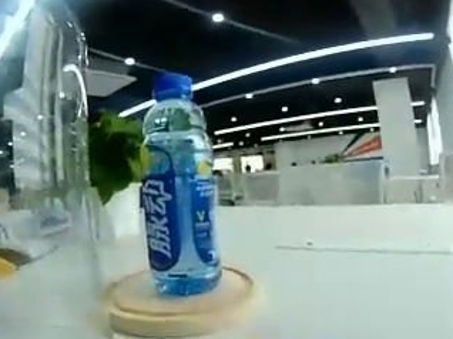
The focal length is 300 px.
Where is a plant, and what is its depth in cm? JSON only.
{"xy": [117, 137], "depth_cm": 64.5}
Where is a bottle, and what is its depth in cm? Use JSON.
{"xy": [177, 154], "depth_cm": 25.6}
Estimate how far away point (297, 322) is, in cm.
22.3
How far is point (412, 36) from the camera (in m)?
2.85
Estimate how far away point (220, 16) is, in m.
2.98
